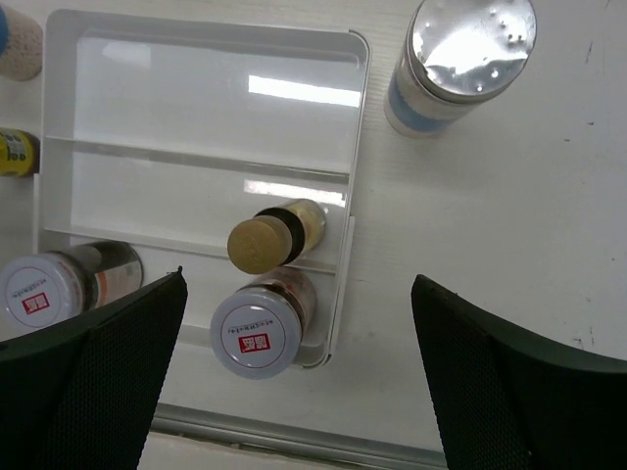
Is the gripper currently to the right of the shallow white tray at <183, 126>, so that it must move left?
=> yep
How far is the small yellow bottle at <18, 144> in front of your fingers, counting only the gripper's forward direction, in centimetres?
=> 19.5
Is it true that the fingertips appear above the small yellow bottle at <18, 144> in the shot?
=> nope
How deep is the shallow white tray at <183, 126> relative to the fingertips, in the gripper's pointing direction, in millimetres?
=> 212
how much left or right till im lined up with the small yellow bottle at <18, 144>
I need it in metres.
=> left by 0.256
